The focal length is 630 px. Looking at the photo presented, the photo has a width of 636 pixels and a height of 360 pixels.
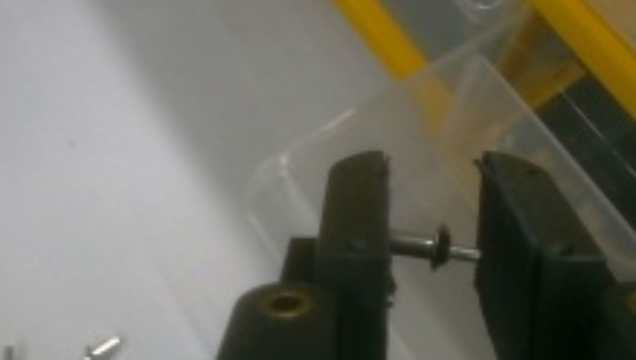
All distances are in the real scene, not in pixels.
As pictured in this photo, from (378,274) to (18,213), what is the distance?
223 mm

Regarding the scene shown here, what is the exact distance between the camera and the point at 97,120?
275 mm

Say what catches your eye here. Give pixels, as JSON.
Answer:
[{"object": "small metal screw", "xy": [431, 245]}]

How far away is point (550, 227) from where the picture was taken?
74 millimetres

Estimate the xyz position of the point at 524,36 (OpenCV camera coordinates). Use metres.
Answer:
(0.063, -0.044, 0.187)

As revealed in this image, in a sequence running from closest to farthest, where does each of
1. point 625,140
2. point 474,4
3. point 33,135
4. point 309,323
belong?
point 309,323 → point 474,4 → point 625,140 → point 33,135

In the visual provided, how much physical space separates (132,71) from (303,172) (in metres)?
0.15

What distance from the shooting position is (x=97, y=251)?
25.4 cm

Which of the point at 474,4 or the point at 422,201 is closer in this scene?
the point at 474,4

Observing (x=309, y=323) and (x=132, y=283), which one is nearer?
(x=309, y=323)

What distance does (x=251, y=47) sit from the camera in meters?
0.29

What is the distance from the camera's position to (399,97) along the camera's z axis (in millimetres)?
174

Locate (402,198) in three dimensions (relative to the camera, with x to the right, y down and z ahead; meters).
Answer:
(0.036, 0.008, 0.262)

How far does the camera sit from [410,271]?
253 mm

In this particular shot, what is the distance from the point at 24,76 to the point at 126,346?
0.13 m

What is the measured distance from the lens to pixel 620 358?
61 mm

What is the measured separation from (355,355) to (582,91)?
21.5 centimetres

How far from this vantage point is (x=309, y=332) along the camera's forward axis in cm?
6.4
